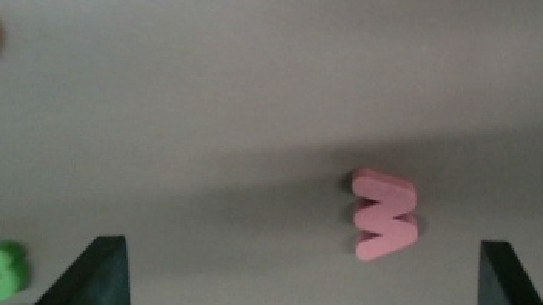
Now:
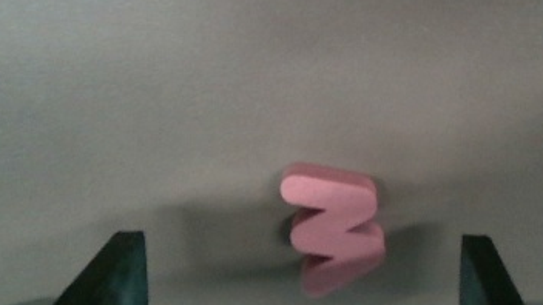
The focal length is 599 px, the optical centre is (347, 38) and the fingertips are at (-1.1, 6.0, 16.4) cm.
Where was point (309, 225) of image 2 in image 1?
[366, 211]
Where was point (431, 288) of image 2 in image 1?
[461, 255]
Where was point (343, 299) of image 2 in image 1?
[387, 262]
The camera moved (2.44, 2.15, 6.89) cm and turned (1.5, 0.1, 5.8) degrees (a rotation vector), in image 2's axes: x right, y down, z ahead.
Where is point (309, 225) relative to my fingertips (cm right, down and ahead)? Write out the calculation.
Match in image 1: (366, 211)
Lens distortion: small
Corrected for the turn = (366, 211) rotated by (-1.5, -0.1, -5.8) degrees = (383, 225)
Parallax in x = 383 - 309 = 74 px
Pixels from centre = 383 - 347 = 36 px
Depth = (focal length * move right - pixels from centre * move ahead) / parallax = (599 * 2.44 - 36 * 6.89) / 74 = (1461.56 - 248.04) / 74 = 1213.52 / 74 = 16.4 cm
Right of the camera = (x - centre x) * depth / focal length = (309 - 347) * 16.4 / 599 = -1.0 cm
Down from the camera = (y - centre y) * depth / focal length = (225 - 38) * 16.4 / 599 = 5.1 cm
Offset = (right, down, depth) - fingertips = (-1.0, 5.1, 16.4) - (-1.1, 6.0, 16.4) = (0.1, -0.9, 0.0) cm
If I closed now, would that point be between the fingertips? yes
